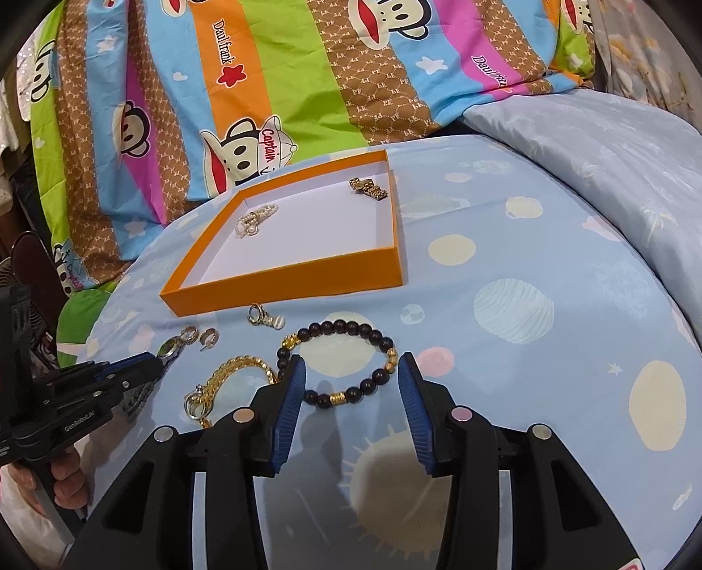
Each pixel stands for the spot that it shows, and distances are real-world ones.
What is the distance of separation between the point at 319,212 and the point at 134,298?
0.287 meters

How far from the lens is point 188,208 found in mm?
556

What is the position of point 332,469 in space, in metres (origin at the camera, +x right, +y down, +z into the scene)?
(-0.009, 0.085, 0.107)

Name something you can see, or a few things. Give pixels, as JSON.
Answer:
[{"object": "pale blue folded duvet", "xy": [619, 141]}, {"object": "dark beaded bracelet", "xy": [346, 361]}]

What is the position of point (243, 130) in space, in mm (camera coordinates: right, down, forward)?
(-228, -331, 494)

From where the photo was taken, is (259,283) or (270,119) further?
(270,119)

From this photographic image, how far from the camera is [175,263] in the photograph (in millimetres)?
327

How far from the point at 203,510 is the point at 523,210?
31.6 centimetres

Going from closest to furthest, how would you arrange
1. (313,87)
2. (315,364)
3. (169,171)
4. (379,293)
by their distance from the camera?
(315,364) < (379,293) < (313,87) < (169,171)

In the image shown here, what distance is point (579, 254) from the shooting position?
0.149 metres

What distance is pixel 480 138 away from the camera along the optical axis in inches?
14.11

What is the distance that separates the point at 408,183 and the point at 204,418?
288 millimetres

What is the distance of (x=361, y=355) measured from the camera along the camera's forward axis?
0.150m

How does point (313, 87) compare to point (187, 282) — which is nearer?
point (187, 282)

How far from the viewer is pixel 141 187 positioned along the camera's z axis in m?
0.555

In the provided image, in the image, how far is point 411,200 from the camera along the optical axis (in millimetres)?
254

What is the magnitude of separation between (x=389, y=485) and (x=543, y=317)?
0.392 feet

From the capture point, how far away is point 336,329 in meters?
0.166
